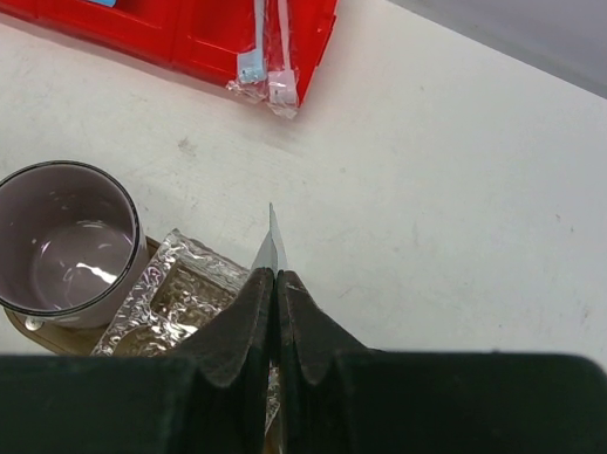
Camera-to-point (249, 103) range? Give it in centimeters. A rough figure will do.
=> 43 cm
how far between point (249, 103) and point (298, 246)
Give it in centimeters. A rough figure will do.
=> 14 cm
Which of the two, point (544, 311) or point (75, 227), is further from the camera?
=> Point (544, 311)
